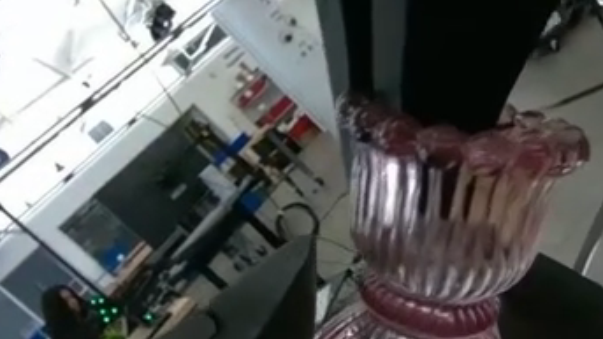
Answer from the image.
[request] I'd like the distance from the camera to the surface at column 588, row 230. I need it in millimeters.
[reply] 2245
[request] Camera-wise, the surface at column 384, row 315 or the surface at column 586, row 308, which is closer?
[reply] surface at column 586, row 308
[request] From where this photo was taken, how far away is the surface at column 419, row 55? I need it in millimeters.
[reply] 83
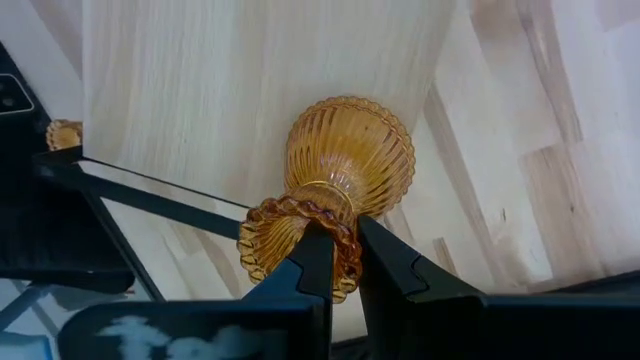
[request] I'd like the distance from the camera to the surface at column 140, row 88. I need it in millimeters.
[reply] 190
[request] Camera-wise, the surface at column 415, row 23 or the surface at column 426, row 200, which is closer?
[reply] surface at column 415, row 23
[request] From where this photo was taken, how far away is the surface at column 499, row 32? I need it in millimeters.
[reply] 275
